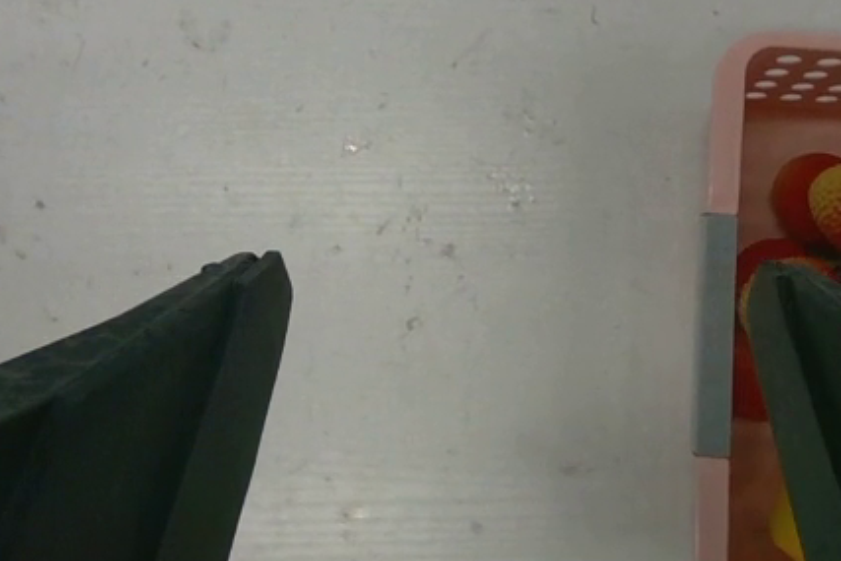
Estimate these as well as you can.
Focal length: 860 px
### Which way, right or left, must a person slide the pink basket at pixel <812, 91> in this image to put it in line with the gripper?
left

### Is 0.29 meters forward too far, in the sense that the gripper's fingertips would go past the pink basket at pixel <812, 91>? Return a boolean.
true

